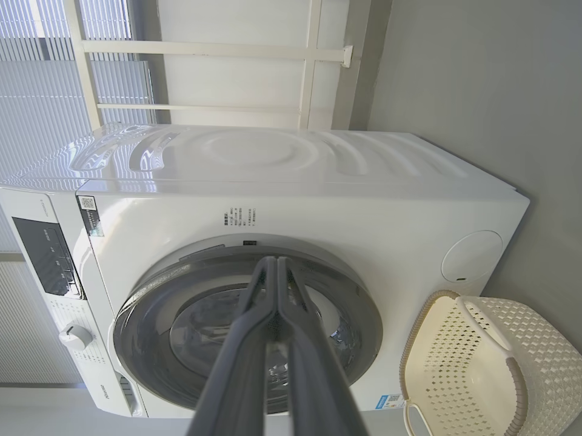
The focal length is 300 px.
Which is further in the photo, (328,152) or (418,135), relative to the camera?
(418,135)

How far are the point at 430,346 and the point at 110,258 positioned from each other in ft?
1.932

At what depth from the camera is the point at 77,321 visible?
19.16 inches

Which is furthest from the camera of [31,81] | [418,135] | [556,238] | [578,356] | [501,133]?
[31,81]

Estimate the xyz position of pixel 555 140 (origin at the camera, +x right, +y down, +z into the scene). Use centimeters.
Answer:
(38.1, -11.3, 44.4)

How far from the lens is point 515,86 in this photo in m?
0.510

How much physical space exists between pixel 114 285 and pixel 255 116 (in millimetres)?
863

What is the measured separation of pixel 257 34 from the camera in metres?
1.029

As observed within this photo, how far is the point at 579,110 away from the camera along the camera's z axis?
407 mm

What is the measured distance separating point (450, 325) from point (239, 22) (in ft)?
3.568

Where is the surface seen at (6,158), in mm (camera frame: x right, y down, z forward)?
(-1182, -247, 1115)

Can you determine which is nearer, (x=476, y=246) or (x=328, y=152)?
(x=476, y=246)

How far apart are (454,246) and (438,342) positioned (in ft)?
0.693

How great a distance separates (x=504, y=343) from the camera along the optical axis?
38.2cm

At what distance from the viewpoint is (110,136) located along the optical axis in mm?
582

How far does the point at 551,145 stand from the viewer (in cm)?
44.9

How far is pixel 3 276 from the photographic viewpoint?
1370 mm

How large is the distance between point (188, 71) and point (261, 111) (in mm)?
298

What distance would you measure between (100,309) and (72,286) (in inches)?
2.33

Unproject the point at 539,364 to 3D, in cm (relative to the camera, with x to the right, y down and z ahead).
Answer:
(29.4, 17.3, 36.1)

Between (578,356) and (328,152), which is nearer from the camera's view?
(578,356)

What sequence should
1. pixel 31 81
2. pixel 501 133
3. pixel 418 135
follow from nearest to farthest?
pixel 501 133 < pixel 418 135 < pixel 31 81

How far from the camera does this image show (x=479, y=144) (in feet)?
1.950
